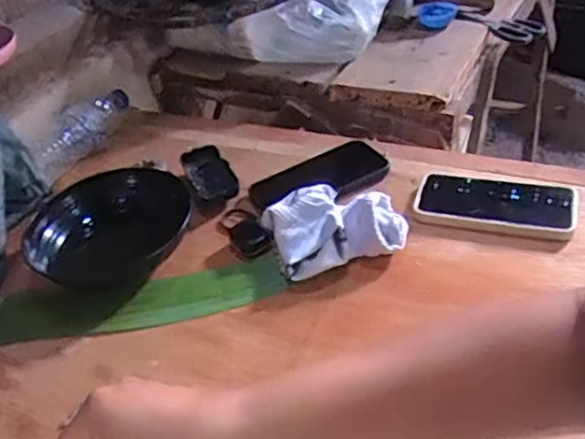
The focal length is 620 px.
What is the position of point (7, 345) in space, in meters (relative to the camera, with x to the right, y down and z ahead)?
(-0.289, 0.128, 0.635)

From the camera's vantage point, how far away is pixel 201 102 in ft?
3.399

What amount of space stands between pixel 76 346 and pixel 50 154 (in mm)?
327

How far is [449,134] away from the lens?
33.71 inches

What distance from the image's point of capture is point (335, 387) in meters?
0.351

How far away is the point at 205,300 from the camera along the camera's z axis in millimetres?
634

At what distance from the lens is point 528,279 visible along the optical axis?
0.610 m

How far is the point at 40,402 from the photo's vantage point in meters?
0.571

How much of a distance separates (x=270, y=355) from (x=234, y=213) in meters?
0.211

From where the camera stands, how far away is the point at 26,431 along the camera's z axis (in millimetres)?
548

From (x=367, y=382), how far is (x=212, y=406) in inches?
3.49

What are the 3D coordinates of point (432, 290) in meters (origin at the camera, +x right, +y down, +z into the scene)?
(0.138, 0.070, 0.613)

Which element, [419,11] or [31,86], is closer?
[31,86]

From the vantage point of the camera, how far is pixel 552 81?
1764 millimetres

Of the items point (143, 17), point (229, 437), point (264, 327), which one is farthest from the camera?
point (143, 17)

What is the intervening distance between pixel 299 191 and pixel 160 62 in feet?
1.433

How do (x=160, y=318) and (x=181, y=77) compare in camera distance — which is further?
(x=181, y=77)

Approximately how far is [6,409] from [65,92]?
49.1cm

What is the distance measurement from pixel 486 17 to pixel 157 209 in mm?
618

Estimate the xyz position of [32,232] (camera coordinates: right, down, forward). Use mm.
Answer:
(-281, 13, 672)

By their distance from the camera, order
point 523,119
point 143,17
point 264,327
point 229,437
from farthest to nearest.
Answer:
point 523,119, point 143,17, point 264,327, point 229,437

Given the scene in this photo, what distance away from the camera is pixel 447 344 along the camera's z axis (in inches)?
14.51
